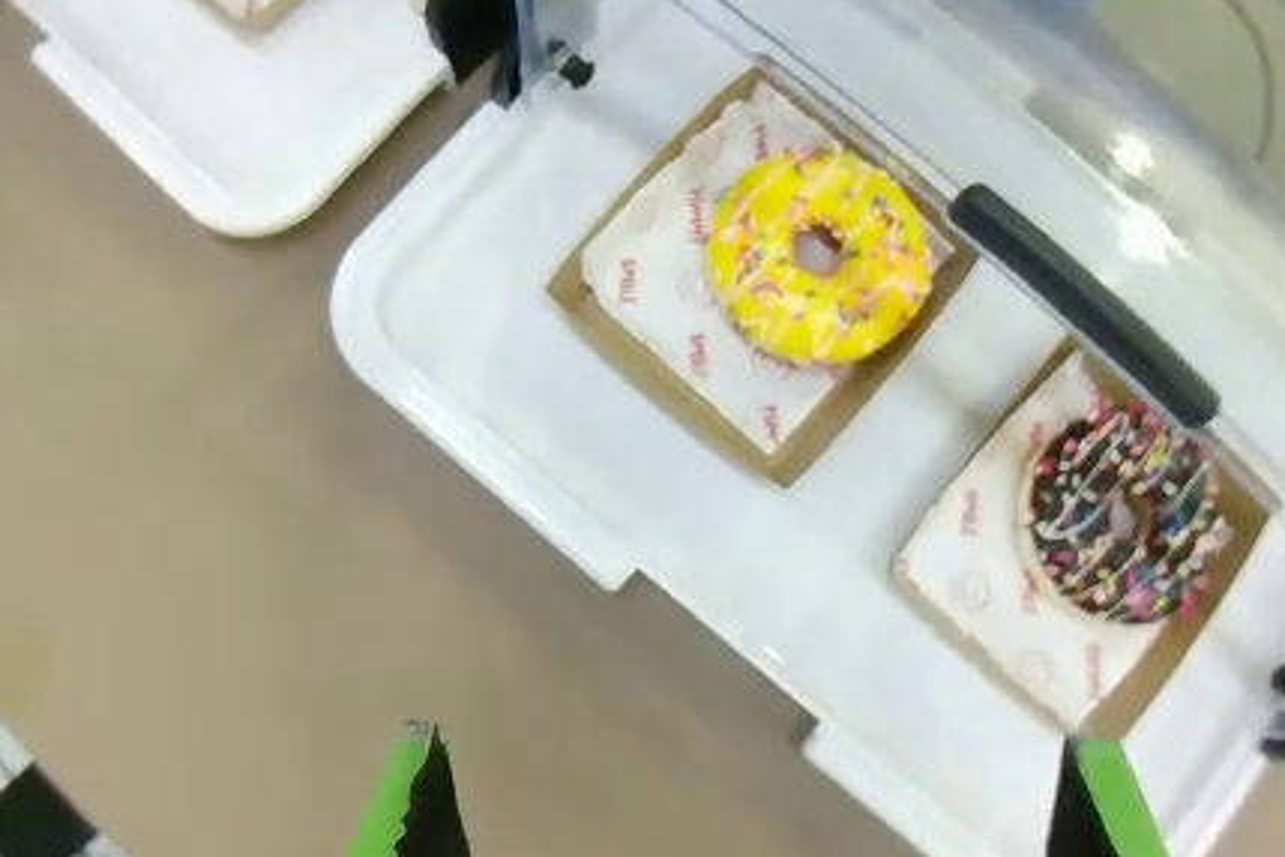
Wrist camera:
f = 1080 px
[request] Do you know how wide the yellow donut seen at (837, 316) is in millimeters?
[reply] 91
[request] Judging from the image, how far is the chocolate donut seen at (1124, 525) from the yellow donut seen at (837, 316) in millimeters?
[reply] 152
